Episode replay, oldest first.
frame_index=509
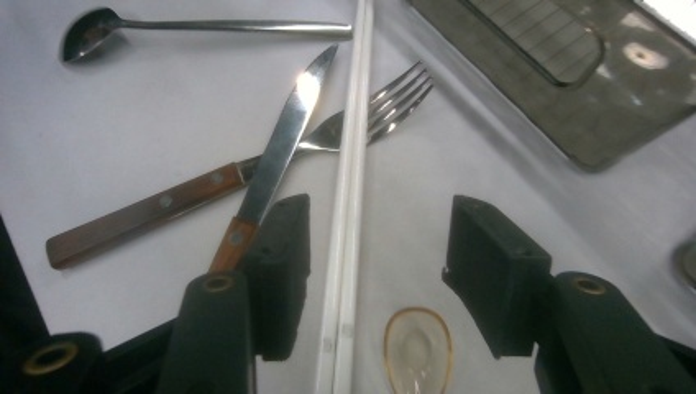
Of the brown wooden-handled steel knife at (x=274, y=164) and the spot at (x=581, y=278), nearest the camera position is the spot at (x=581, y=278).
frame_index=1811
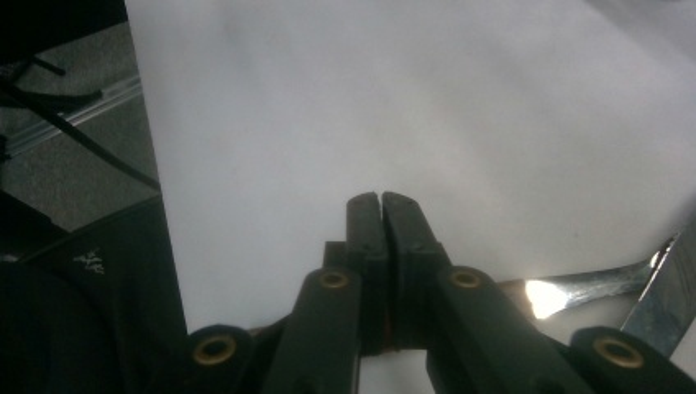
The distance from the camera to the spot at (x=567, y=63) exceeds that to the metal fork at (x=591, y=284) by 0.04 m.
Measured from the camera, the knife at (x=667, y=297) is 0.11 m away.
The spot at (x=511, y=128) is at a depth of 0.14 m.
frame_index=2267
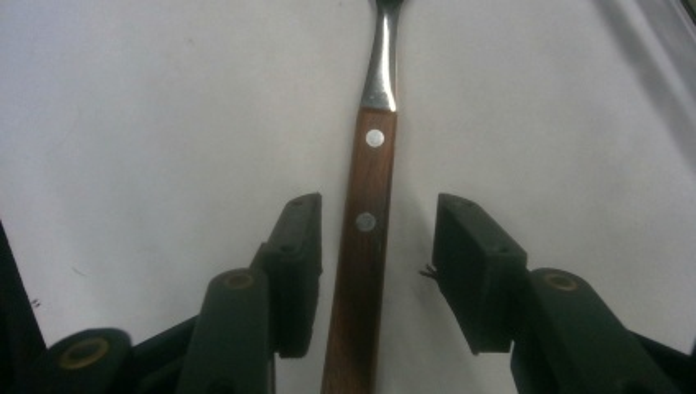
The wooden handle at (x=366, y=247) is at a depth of 0.11 m.
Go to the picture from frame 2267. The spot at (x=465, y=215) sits 0.08 m from the camera.
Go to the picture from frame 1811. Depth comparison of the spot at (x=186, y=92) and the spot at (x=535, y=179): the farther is the spot at (x=186, y=92).
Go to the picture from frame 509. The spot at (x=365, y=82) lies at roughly 0.19 m from the camera.
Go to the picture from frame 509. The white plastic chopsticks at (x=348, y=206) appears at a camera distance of 0.17 m.
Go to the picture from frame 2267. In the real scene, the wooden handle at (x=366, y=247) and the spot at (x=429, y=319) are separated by 0.03 m, point to point.
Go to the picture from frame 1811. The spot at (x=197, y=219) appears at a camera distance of 0.15 m.
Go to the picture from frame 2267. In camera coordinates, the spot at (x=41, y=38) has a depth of 0.13 m.
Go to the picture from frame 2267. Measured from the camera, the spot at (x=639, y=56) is 0.12 m away.
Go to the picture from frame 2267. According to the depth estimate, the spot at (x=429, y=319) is 0.12 m from the camera.
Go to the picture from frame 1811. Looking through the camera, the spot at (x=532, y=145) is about 0.14 m away.
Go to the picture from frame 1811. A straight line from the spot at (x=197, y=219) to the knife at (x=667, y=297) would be 0.17 m long.
